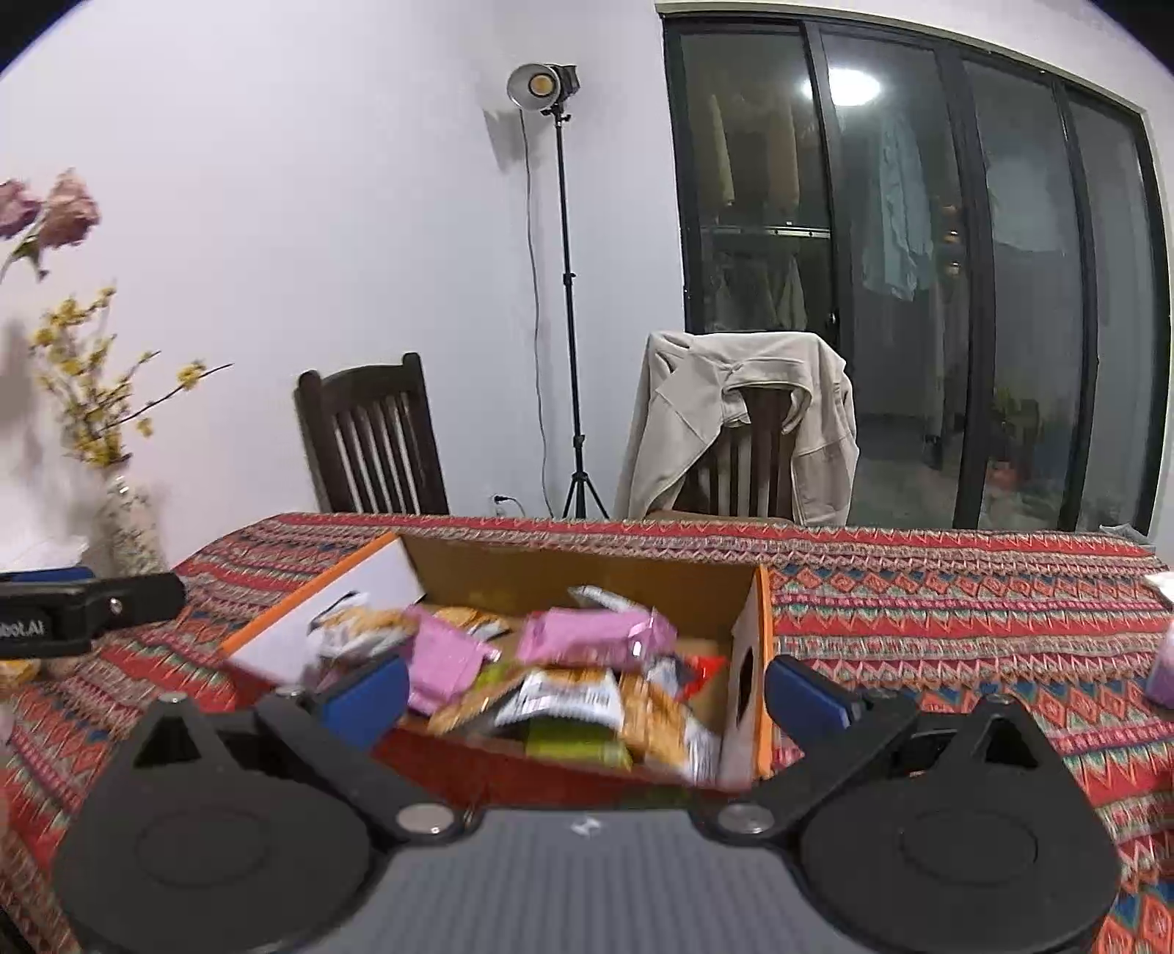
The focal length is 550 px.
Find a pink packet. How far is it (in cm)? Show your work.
Pixel: (572, 637)
Edges: (521, 638), (675, 640)
Span in pixels = sqrt((675 - 521)^2 + (640 - 638)^2) = 154 px
True span: about 8.8 cm
Distance = focal length * true span / span in pixels = 550 * 8.8 / 154 = 31.4 cm
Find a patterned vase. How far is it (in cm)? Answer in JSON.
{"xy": [128, 518], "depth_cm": 43.0}
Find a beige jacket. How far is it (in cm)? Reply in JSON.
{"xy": [690, 379], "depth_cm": 123.2}
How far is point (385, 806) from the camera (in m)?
0.057
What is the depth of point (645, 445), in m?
1.286
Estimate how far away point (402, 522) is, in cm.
73.8
